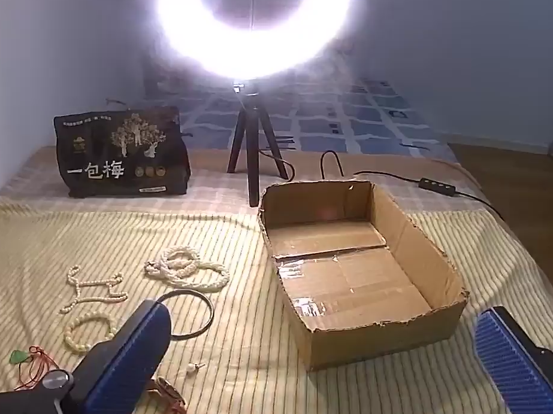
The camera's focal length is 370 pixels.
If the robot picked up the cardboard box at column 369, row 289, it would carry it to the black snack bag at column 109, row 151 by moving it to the left in the frame.
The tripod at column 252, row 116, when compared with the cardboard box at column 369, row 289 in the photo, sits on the left.
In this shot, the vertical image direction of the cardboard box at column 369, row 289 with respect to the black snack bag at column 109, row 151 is down.
